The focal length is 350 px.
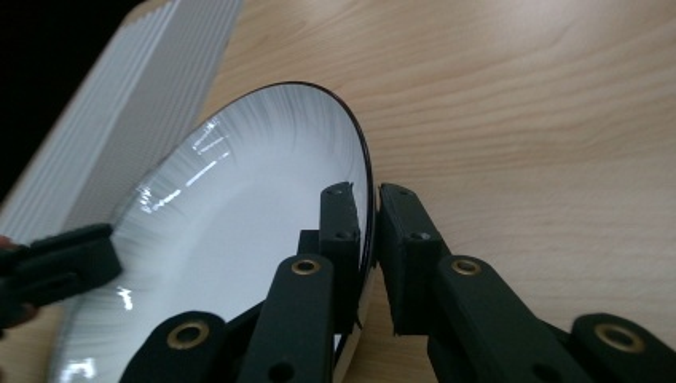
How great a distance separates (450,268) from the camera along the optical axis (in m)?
0.07

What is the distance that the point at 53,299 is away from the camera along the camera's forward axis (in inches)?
6.70

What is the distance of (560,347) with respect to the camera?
1.93 inches

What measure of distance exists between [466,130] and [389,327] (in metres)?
0.10

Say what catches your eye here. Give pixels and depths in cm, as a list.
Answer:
- grey striped placemat [134, 88]: 42.0 cm

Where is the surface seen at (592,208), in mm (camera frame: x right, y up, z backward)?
(100, -7, -135)

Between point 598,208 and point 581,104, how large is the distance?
2.04 inches

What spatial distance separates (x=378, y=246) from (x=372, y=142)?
0.389 ft

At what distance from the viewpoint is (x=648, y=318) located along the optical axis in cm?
11.3

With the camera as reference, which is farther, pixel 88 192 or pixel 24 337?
pixel 88 192

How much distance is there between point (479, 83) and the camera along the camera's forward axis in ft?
0.61

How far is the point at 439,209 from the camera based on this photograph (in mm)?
164

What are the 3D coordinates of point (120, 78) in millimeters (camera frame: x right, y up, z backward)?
(-291, 150, -461)

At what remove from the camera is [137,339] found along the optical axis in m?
0.18

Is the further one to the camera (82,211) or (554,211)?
(82,211)

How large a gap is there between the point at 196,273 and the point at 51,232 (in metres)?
0.25

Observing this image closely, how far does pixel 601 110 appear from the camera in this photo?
0.15 m

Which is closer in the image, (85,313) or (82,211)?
(85,313)
